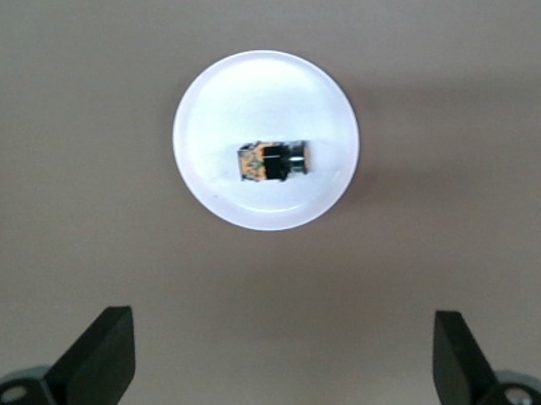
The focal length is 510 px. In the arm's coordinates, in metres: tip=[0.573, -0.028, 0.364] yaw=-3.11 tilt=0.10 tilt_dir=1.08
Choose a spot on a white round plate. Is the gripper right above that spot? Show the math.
White round plate: at (255, 95)
Where the gripper would land: (326, 124)
Error right in the picture ≈ -0.069 m
Error up in the picture ≈ 0.028 m
Picture right, in the arm's axes = (cos(yaw), sin(yaw)) = (cos(-3.11), sin(-3.11)) = (-1.000, -0.032)
Picture up, in the arm's axes = (-sin(yaw), cos(yaw)) = (0.032, -1.000)
Move = error right * picture right + error up * picture up = -0.069 * (-1.000, -0.032) + 0.028 * (0.032, -1.000) = (0.070, -0.026) m
Target = tip + move = (0.573, -0.028) + (0.070, -0.026) = (0.643, -0.054) m
Distance to move = sqrt(0.070^2 + (-0.026)^2) = 0.075 m
Lined up (within 0.02 m)? 0.075 >= 0.02, so no
